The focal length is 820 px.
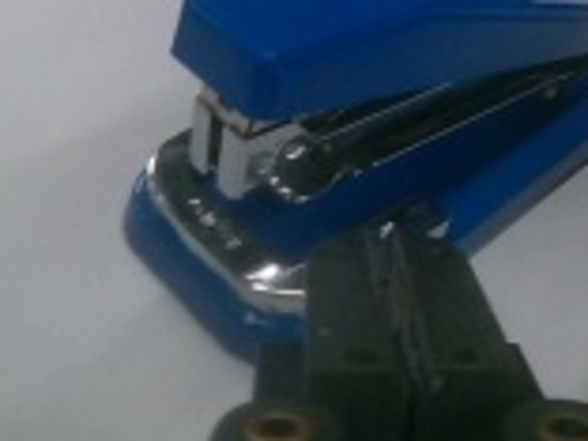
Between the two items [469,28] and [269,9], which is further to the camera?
[469,28]

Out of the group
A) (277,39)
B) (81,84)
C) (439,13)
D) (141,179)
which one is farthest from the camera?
(81,84)

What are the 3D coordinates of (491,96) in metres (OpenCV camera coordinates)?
(0.045, -0.028, 0.187)

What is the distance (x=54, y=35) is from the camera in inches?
8.74

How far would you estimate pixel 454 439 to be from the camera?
0.200ft

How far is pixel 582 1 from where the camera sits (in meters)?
0.192

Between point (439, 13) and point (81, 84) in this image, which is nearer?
point (439, 13)

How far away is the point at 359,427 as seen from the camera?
0.062 metres

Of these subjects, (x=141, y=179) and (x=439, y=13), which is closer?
(x=439, y=13)

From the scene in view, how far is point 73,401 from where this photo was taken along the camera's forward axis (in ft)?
0.485

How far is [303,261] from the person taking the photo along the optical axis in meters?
0.155

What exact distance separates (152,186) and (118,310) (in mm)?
26

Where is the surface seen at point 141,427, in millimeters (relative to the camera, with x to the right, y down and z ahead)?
(-27, 37, 145)

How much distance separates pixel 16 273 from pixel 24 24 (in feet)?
0.289

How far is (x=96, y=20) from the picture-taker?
22.9 cm

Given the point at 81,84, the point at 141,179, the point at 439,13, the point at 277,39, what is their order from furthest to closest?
the point at 81,84 → the point at 141,179 → the point at 439,13 → the point at 277,39

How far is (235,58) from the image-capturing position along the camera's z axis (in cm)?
12.9

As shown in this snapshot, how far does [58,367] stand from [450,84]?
0.099 m

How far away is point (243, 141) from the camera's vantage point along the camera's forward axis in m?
0.142

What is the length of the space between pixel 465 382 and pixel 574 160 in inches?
6.17

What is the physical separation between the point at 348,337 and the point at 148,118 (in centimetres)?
14.7

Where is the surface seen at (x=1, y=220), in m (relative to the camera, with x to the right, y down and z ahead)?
(-0.062, 0.000, 0.175)

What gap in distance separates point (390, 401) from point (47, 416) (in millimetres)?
100
